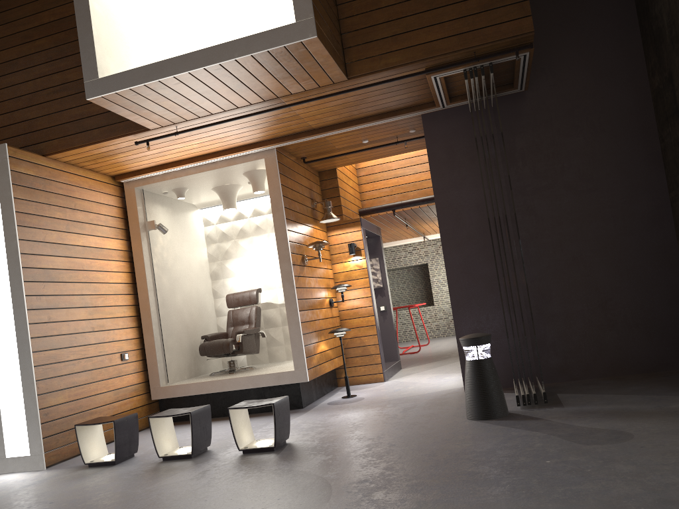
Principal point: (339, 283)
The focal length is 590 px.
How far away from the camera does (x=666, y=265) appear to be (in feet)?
19.0

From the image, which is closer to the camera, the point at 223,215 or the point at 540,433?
the point at 540,433

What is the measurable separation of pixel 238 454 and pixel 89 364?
2.34 metres

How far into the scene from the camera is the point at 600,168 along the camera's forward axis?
5.96 metres

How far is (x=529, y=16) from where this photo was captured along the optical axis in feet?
15.8

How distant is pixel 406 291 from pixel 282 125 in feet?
36.5

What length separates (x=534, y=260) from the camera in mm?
6114

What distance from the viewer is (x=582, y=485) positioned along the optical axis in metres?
2.95

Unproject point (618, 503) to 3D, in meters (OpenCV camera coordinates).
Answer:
(1.26, 0.99, 2.65)

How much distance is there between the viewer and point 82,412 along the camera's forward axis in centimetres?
599

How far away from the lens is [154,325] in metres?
7.14

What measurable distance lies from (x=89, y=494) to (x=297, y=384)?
291 centimetres

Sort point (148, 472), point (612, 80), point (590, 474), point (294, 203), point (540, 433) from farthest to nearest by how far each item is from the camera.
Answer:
point (294, 203) > point (612, 80) > point (148, 472) > point (540, 433) > point (590, 474)

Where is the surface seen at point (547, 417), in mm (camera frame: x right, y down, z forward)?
(1604, 1035, 4532)

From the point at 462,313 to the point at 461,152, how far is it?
1.73 m

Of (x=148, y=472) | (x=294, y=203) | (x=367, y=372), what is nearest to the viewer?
(x=148, y=472)

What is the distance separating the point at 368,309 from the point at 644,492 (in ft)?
18.3

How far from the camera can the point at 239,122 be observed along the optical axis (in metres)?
5.87

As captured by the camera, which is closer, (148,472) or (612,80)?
(148,472)

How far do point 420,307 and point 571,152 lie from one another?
9992mm

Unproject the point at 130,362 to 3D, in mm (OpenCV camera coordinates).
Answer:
(-2454, 927, 6888)

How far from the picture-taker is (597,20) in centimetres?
598

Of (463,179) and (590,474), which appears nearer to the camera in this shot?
(590,474)
